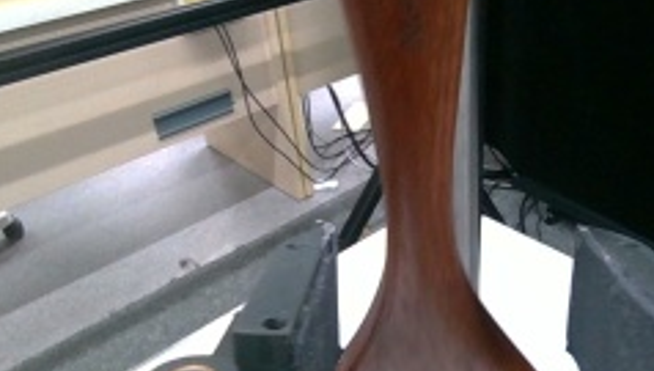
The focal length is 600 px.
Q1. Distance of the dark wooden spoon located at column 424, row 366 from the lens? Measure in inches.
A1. It's roughly 4.6 inches from the lens.

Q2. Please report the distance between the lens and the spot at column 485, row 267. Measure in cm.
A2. That's 55.1 centimetres.

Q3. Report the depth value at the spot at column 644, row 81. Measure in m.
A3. Depth: 1.054 metres.

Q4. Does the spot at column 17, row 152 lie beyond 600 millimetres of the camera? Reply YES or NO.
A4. YES

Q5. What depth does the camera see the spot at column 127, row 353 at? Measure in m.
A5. About 1.394 metres.

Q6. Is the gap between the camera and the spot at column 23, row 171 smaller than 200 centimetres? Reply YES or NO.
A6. YES

